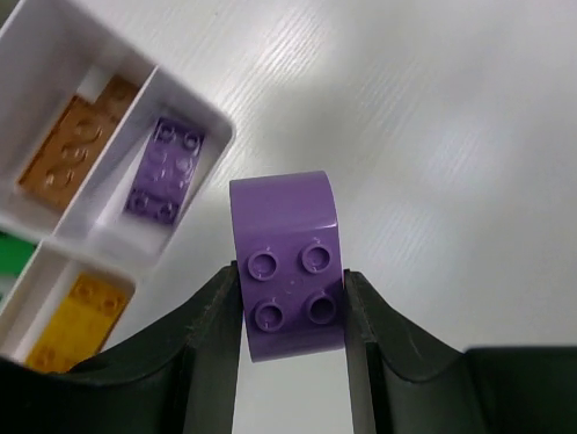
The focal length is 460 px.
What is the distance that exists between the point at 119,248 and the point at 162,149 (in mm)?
68

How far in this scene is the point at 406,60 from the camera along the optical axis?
0.341 metres

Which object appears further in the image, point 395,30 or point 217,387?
point 395,30

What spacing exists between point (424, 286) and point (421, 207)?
62mm

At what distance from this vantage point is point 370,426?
0.246 feet

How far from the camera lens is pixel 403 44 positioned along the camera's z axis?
0.340 m

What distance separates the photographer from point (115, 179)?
0.962ft

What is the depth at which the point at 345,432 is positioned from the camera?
0.338 metres

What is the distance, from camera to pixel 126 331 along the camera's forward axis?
11.89 inches

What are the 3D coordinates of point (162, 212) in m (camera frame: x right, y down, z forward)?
(-0.080, -0.003, 0.295)

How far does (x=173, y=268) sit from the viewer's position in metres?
0.308

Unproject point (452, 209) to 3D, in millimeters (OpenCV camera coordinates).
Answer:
(130, -6, 353)

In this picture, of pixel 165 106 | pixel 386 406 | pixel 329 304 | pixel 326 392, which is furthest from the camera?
pixel 326 392

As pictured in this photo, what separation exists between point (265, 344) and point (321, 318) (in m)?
0.019

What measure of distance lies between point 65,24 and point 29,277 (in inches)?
4.68

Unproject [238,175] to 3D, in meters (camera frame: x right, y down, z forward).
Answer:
(-0.034, -0.028, 0.316)

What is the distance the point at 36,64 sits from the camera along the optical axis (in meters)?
0.215

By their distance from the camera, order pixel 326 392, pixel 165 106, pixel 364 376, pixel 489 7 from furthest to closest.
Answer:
pixel 489 7 → pixel 326 392 → pixel 165 106 → pixel 364 376

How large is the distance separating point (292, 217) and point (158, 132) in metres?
0.179

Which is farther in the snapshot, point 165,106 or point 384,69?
point 384,69

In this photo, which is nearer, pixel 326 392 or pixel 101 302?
pixel 101 302

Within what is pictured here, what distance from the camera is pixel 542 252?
374 millimetres

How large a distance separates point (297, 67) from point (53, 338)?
0.768 feet
